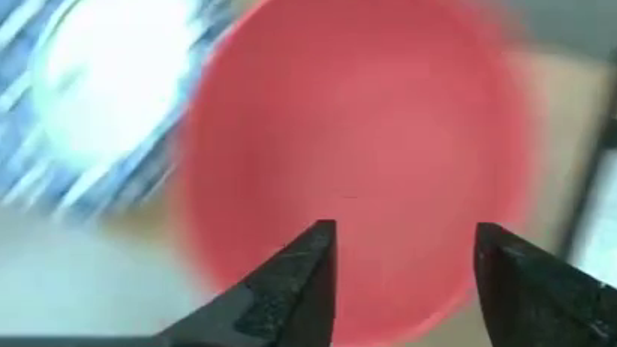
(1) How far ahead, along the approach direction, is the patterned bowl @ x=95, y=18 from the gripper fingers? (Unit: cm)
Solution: 23.0
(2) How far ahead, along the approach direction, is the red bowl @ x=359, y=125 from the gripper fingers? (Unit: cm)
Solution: 11.7
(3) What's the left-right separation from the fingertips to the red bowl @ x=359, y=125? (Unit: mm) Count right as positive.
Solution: -11
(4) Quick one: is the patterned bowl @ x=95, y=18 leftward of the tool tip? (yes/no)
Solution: Yes
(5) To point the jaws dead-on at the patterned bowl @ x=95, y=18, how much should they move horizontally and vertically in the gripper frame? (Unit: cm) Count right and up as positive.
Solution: -18.3, 3.0
